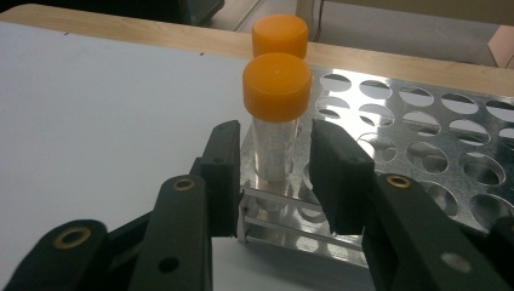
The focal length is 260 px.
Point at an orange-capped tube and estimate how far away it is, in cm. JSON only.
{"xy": [277, 75], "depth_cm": 7.6}
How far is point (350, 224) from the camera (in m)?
0.076
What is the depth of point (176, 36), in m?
0.388
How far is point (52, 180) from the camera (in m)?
0.204
